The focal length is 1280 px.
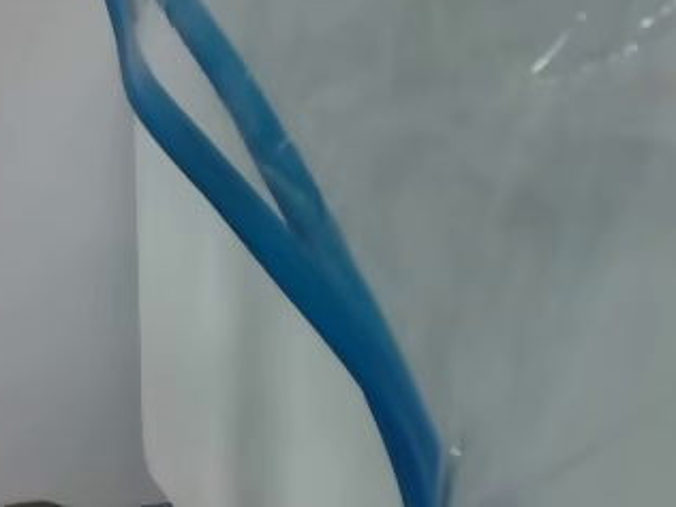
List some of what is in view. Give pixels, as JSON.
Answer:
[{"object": "strip", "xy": [266, 204]}]

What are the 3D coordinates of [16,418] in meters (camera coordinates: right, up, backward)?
(-0.195, -0.100, -0.799)

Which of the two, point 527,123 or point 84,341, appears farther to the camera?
point 84,341

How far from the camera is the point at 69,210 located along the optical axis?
2.589 feet

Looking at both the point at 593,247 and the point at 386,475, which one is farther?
the point at 386,475

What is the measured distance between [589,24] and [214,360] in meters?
0.36

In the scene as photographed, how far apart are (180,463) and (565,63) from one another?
43.8 cm

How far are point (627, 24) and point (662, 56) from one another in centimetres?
1.6

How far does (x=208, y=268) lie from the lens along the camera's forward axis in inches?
25.87

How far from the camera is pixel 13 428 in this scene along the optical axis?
2.623 feet

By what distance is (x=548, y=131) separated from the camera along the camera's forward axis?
0.35 meters

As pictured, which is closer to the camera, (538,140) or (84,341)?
(538,140)

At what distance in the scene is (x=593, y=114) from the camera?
336 millimetres

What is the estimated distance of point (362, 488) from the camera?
1.586 ft

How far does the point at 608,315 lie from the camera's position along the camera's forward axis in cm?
32.4

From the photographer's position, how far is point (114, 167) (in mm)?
795

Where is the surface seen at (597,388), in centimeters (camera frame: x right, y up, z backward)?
(6.6, -3.4, -32.3)

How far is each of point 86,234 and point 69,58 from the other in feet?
0.34
